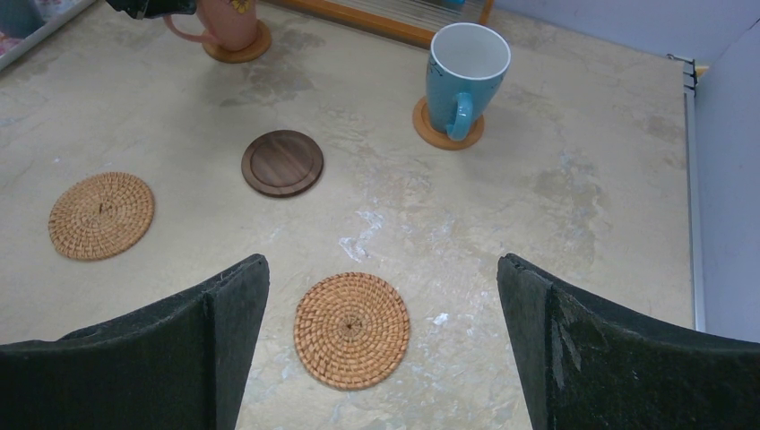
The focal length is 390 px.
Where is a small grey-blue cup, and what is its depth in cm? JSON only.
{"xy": [470, 54], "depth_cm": 42.3}
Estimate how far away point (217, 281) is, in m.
0.11
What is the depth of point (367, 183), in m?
0.44
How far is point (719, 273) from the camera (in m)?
0.42
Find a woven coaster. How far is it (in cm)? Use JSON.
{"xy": [352, 317], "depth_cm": 36.3}
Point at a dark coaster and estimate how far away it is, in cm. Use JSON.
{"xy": [283, 159], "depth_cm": 43.6}
